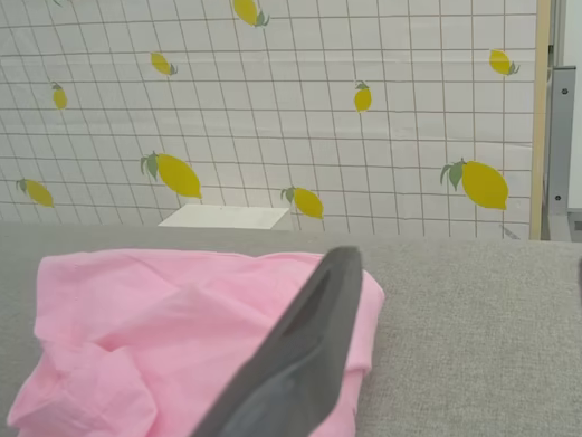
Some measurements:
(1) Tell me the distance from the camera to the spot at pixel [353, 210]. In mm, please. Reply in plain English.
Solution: It's 1032 mm away.
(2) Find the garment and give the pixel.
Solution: [148, 373]
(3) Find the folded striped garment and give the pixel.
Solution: This image doesn't seem to have a folded striped garment in it.
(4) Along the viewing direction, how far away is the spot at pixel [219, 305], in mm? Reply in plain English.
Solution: It's about 278 mm away.
